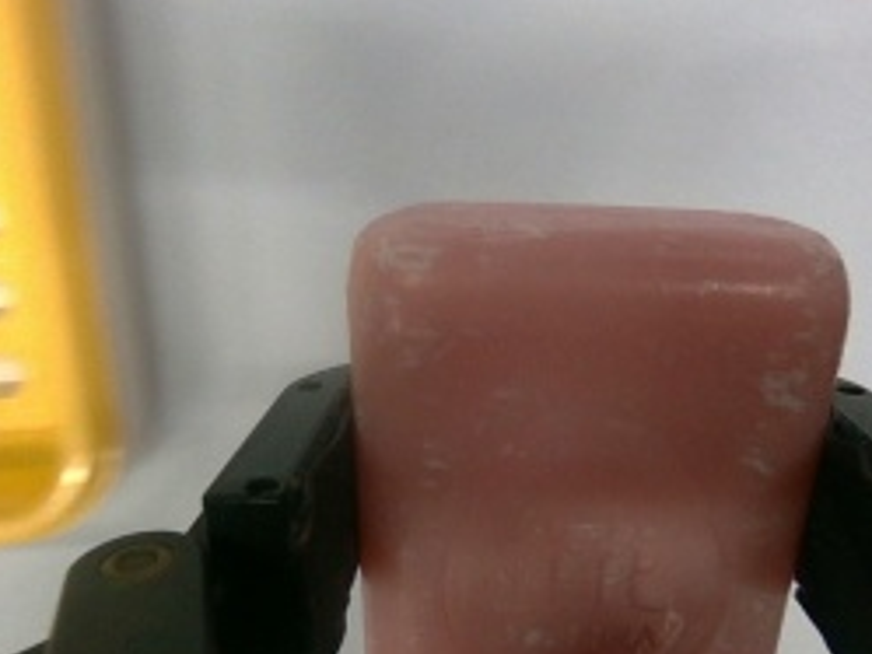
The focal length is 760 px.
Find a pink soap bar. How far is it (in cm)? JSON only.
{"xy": [593, 344], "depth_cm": 6.7}
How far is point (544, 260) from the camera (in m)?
0.068
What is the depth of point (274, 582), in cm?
6.8
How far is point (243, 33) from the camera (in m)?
0.168
